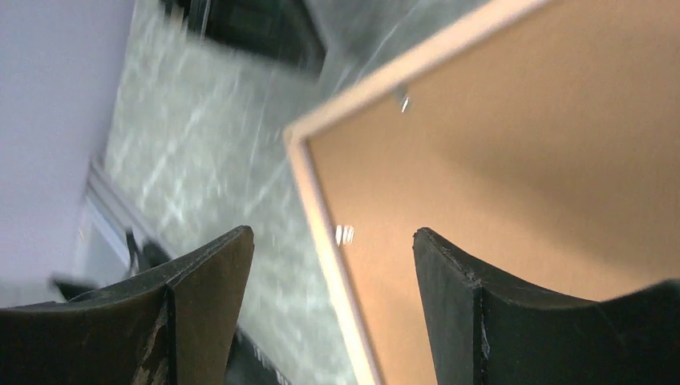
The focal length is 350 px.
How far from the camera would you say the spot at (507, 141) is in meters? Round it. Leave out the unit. 0.22
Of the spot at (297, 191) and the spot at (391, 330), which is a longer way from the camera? spot at (297, 191)
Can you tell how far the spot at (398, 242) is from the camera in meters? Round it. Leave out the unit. 0.26
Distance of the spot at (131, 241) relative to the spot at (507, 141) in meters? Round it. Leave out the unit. 0.50
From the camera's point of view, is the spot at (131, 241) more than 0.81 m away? no
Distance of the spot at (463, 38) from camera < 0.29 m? yes
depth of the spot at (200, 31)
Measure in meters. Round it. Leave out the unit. 0.21
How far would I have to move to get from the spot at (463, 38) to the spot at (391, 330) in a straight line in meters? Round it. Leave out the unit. 0.21
